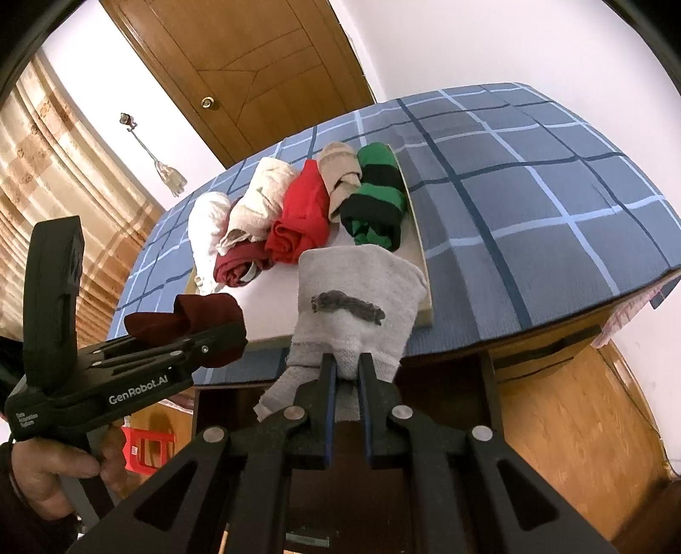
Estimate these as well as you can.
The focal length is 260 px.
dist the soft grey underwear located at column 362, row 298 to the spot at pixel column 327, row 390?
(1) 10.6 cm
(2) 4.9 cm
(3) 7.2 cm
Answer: 2
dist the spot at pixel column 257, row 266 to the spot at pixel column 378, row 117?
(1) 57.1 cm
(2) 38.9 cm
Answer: 2
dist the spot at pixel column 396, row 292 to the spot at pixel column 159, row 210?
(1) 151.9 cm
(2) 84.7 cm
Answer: 1
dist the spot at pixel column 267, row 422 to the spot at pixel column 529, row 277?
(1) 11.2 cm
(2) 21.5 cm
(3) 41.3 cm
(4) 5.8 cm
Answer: 2
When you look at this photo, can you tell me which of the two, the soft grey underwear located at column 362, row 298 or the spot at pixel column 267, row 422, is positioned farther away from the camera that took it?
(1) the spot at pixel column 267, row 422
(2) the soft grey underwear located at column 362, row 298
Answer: 2
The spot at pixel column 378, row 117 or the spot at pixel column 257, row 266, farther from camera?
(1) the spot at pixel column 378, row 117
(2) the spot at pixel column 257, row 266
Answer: 1
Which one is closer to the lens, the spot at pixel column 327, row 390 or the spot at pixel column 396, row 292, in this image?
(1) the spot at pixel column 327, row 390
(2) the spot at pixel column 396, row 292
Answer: 1
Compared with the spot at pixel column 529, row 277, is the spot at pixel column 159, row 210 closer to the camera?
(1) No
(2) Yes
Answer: 1
